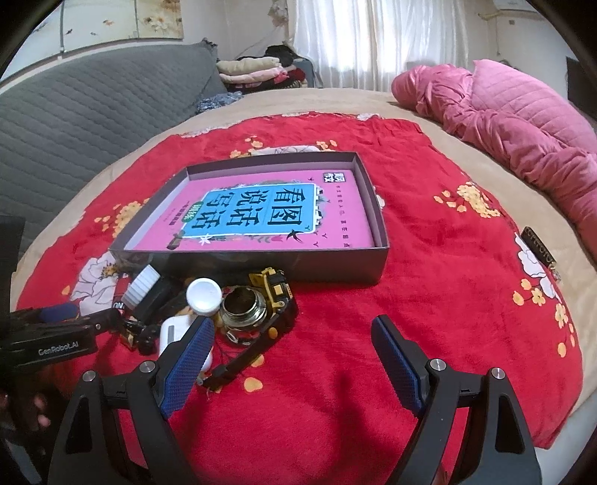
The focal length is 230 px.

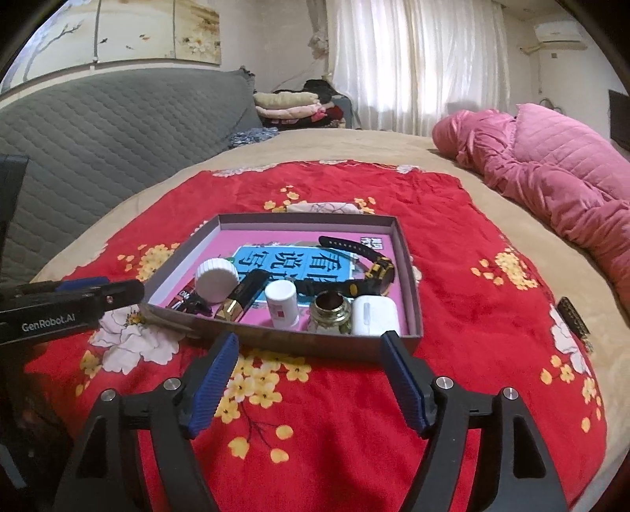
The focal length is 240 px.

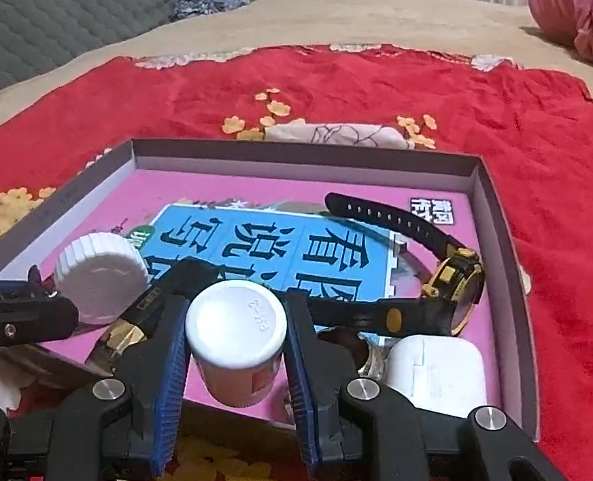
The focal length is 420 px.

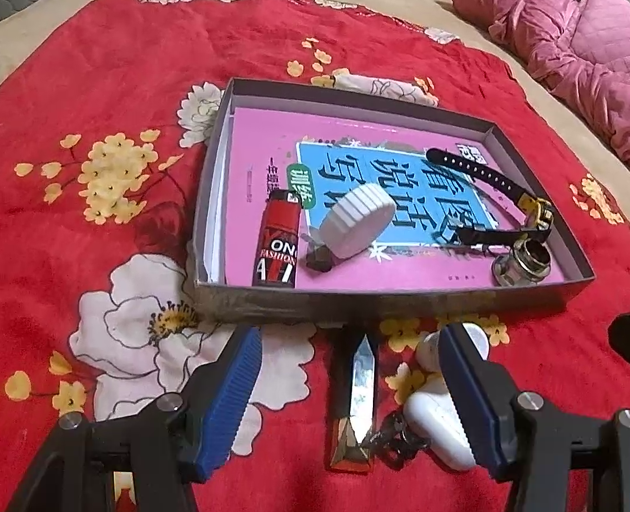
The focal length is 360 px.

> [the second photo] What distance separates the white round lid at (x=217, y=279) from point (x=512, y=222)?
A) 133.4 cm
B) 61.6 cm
B
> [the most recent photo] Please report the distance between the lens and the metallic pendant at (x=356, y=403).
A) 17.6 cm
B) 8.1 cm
A
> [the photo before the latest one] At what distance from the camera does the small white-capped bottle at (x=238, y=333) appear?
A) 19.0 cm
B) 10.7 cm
B
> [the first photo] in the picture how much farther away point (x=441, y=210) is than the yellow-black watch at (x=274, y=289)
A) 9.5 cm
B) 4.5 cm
A
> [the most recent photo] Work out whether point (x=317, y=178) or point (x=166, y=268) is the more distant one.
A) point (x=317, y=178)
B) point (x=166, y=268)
A
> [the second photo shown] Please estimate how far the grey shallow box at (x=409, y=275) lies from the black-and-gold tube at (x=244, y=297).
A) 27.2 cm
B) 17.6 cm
B
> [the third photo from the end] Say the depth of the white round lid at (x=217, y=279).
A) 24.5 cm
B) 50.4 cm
A
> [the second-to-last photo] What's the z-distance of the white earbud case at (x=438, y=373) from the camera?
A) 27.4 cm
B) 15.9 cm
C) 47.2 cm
B
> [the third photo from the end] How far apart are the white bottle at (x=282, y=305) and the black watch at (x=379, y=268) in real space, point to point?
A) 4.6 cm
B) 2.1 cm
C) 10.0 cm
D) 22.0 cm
C
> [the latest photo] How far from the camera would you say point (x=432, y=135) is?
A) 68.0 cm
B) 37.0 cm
B
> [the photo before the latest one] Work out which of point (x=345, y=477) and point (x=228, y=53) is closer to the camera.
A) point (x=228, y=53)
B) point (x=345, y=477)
B
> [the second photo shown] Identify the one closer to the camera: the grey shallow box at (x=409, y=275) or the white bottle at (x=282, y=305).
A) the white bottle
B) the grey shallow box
A
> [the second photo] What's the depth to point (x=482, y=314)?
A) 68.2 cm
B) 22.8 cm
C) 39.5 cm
B
